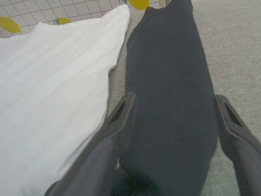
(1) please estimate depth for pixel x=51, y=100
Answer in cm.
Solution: 19.6 cm.
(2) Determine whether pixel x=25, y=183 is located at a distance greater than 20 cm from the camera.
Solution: No.
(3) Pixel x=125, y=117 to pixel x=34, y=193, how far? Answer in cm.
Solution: 8.9 cm.
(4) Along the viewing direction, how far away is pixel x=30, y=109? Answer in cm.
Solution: 19.5 cm.
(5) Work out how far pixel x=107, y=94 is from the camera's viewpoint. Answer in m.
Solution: 0.178 m.
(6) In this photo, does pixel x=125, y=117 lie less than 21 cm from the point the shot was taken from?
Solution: Yes.
